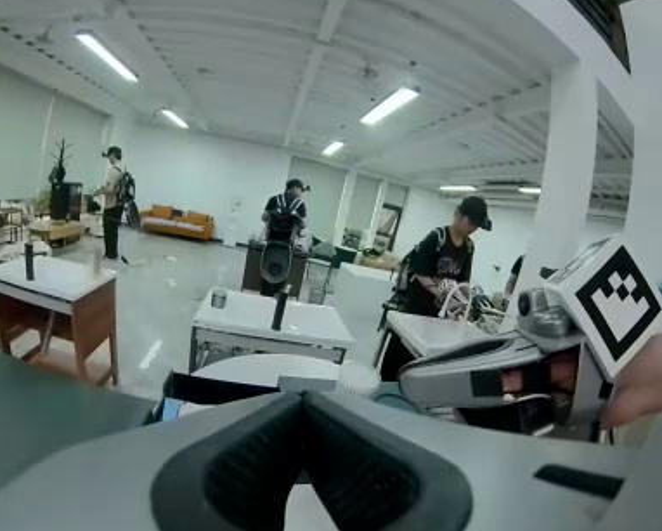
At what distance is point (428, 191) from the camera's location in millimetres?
5150

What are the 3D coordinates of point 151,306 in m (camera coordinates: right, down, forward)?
(-1.943, 0.451, 2.460)

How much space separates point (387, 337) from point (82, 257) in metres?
4.353

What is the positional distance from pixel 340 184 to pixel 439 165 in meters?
2.057

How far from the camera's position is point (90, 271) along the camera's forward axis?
1062 millimetres

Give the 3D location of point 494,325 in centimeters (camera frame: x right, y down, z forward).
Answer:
(141.6, 50.7, 209.2)

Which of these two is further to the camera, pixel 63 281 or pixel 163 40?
pixel 163 40

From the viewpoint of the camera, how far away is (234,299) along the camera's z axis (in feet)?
4.352

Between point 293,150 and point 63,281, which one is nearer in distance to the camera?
point 63,281

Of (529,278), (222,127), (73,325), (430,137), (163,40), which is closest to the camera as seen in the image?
(73,325)

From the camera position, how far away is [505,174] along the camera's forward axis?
14.166 ft

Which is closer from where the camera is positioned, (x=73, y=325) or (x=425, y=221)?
(x=73, y=325)

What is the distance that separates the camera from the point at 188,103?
4.047 m

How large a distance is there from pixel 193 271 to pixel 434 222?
458.7cm

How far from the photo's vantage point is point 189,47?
2.289 meters

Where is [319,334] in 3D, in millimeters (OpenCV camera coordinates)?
(-49, 316, 1188)

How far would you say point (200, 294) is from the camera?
10.117 ft

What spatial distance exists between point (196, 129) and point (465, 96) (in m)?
4.787

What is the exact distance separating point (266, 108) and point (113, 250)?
3.468m

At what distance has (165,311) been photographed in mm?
2449

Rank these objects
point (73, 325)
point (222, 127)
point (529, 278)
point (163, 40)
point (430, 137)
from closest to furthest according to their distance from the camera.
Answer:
point (73, 325) → point (529, 278) → point (163, 40) → point (430, 137) → point (222, 127)

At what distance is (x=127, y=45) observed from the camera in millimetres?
2071

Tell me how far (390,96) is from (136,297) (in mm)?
3569
